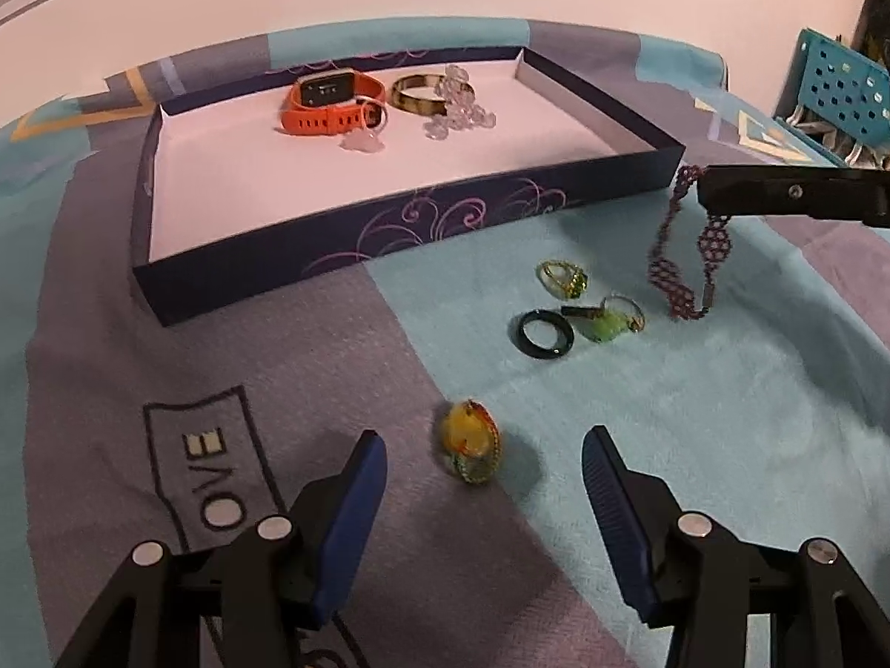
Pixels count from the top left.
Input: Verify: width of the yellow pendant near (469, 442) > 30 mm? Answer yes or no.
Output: No
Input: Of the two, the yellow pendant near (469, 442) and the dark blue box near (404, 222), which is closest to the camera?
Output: Should be the yellow pendant.
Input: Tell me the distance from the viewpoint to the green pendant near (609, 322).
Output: I'd say 177 mm.
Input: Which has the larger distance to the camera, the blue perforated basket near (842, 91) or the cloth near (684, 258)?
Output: The blue perforated basket is deeper.
